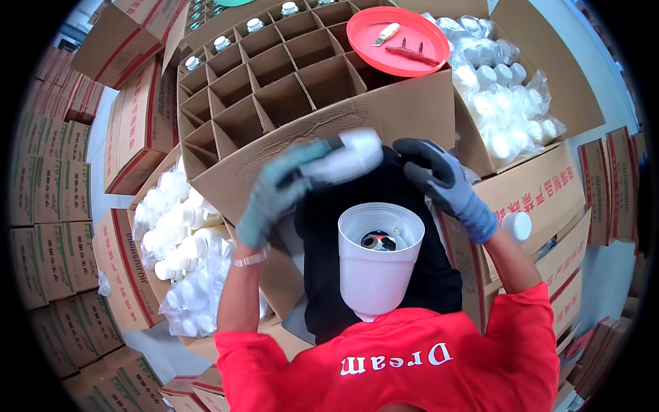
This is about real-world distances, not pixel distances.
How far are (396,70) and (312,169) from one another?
0.968ft

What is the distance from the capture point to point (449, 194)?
0.236m

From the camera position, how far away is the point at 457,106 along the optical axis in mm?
510

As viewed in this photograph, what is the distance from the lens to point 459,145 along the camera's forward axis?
582mm

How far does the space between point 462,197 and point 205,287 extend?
739 mm

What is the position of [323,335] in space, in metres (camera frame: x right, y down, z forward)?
(-0.017, 0.314, 0.436)

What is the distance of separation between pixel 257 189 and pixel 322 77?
1.078 ft

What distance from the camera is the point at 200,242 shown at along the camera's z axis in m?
0.622

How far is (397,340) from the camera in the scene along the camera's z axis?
300 mm

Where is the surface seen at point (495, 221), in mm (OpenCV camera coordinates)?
(228, 23, 225)

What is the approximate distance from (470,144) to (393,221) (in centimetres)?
42.2

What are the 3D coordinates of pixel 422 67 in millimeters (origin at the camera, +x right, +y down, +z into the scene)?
(206, -311, 367)

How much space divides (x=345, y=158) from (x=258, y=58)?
400mm

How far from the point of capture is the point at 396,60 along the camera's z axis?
0.375 metres

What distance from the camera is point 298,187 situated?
0.821 ft

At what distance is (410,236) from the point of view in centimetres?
33.8

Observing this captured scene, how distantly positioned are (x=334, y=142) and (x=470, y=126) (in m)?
0.497

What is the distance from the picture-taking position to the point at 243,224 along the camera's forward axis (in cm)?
27.9
